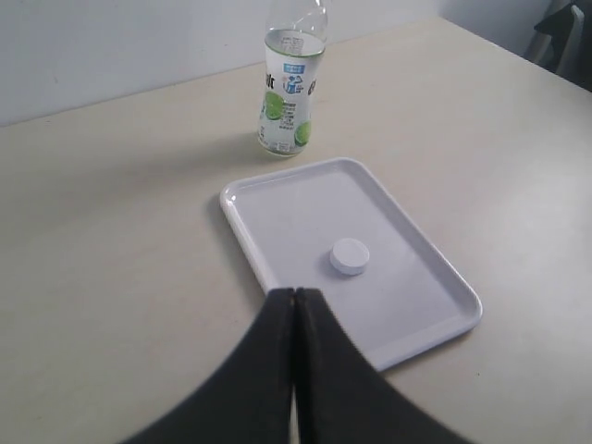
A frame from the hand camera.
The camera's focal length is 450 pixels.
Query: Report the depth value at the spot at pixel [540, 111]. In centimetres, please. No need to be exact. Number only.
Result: 75
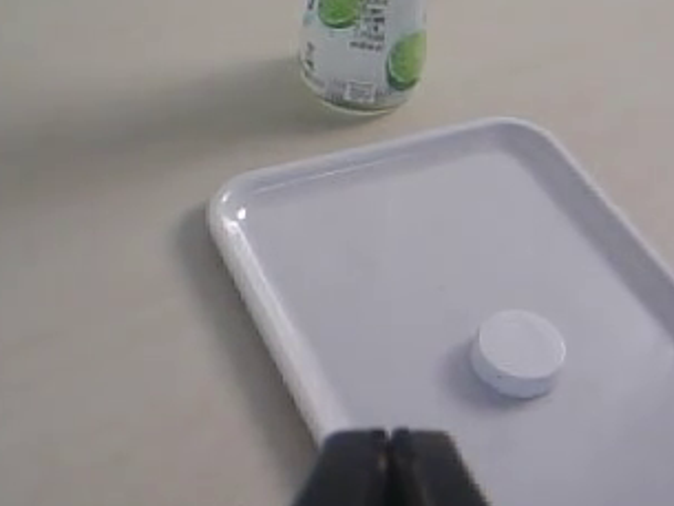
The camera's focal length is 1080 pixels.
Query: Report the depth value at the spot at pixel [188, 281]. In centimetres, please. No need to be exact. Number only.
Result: 49
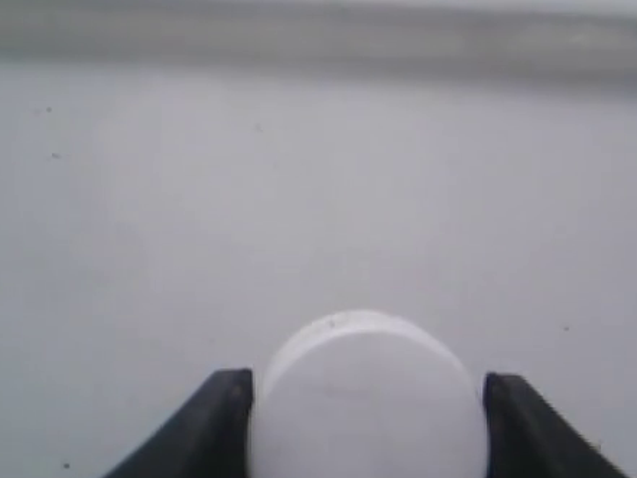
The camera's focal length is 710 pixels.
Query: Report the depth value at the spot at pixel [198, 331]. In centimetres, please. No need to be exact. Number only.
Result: 17
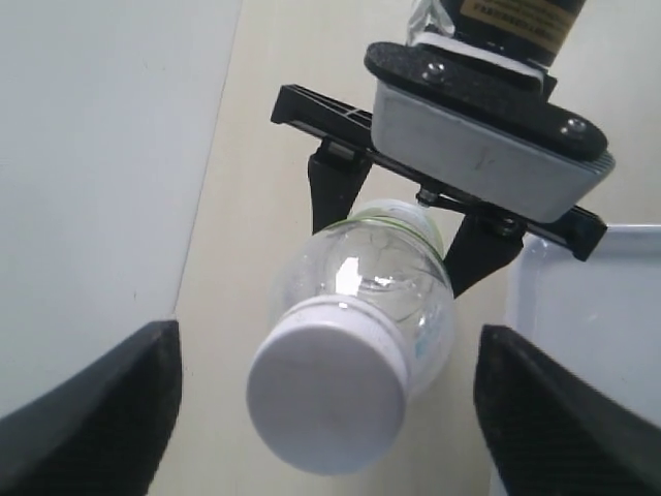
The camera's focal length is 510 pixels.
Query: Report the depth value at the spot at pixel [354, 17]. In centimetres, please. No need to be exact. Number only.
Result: 50
